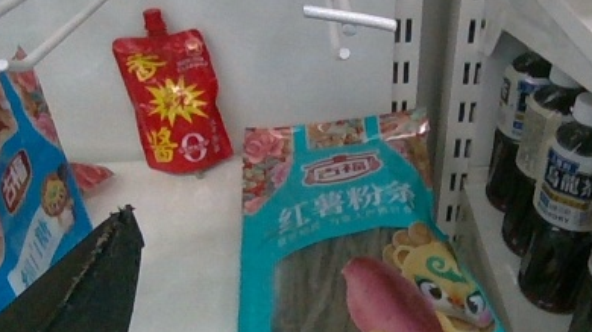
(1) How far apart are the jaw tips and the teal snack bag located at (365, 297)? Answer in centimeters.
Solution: 36.2 cm
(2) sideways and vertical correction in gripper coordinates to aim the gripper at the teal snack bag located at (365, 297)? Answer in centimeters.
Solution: right: 1.6 cm, down: 27.8 cm
